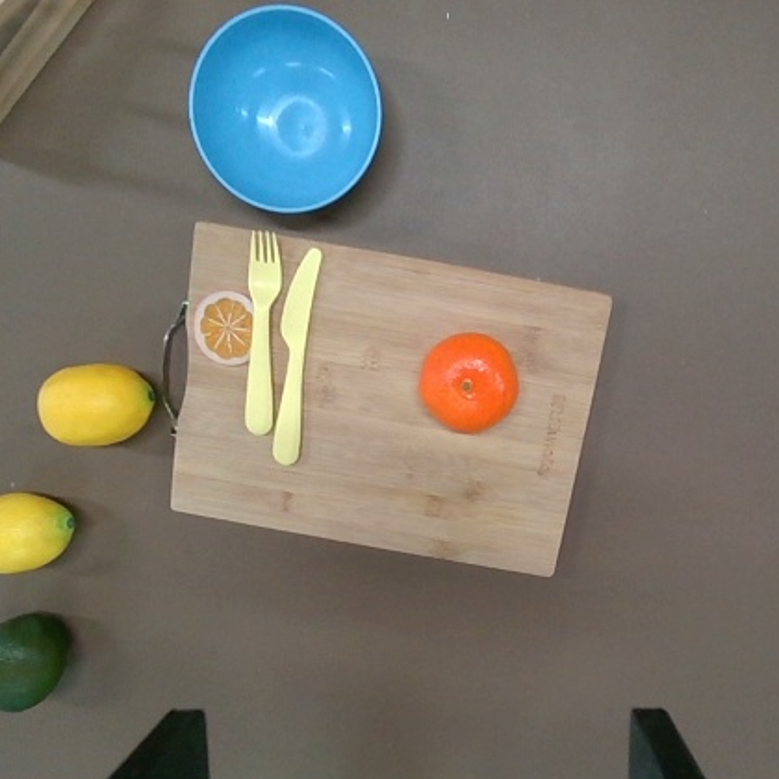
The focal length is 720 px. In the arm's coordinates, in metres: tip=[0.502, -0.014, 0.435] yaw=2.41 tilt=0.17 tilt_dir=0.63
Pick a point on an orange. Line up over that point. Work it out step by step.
Orange: at (470, 375)
Going straight down, the gripper lands at: (469, 409)
Offset right in the picture ≈ 0.001 m
Offset up in the picture ≈ 0.025 m
Picture right, in the arm's axes = (cos(yaw), sin(yaw)) = (cos(2.41), sin(2.41)) = (-0.744, 0.668)
Picture up, in the arm's axes = (-sin(yaw), cos(yaw)) = (-0.668, -0.744)
Move = offset right × picture right + offset up × picture up = 0.001 × (-0.744, 0.668) + 0.025 × (-0.668, -0.744) = (-0.017, -0.018) m
New position = tip + move = (0.502, -0.014) + (-0.017, -0.018) = (0.485, -0.032) m
Length of the move = √((-0.017)² + (-0.018)²) = 0.025 m
Lined up before the move (within 0.02 m)? 0.025 ≥ 0.02, so no
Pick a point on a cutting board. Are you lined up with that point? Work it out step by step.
Cutting board: at (383, 477)
Going straight down, the gripper lands at: (469, 409)
Offset right in the picture ≈ -0.074 m
Offset up in the picture ≈ -0.066 m
Picture right, in the arm's axes = (cos(yaw), sin(yaw)) = (cos(2.41), sin(2.41)) = (-0.744, 0.668)
Picture up, in the arm's axes = (-sin(yaw), cos(yaw)) = (-0.668, -0.744)
Move = offset right × picture right + offset up × picture up = -0.074 × (-0.744, 0.668) + (-0.066) × (-0.668, -0.744) = (0.099, 0.000) m
New position = tip + move = (0.502, -0.014) + (0.099, 0.000) = (0.601, -0.014) m
Length of the move = √(0.099² + 0.000²) = 0.099 m
Lined up (within 0.02 m)? 0.099 ≥ 0.02, so no
